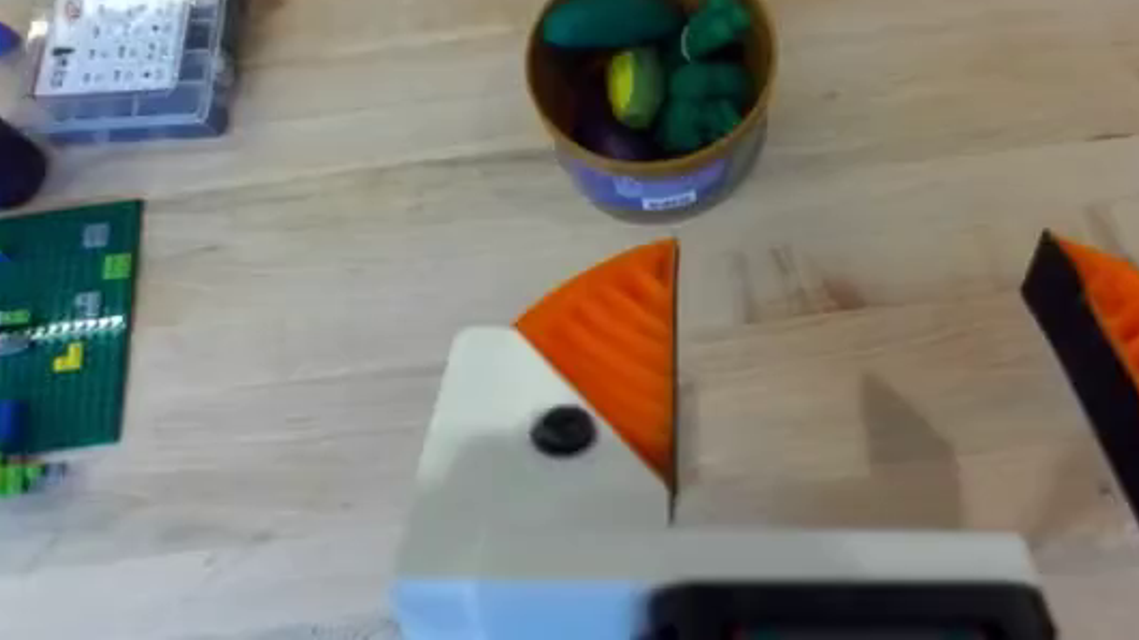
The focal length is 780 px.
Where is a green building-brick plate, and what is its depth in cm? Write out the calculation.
Location: (61, 316)
Opposite edges: (59, 211), (59, 447)
Size in the image = 447 - 211 = 236 px
Physical size ≈ 13.6 cm
Depth = focal length × physical size / size in the image = 780 × 13.6 / 236 = 44.9 cm
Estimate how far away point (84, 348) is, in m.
0.433
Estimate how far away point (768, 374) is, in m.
0.416
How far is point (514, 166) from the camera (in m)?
0.452
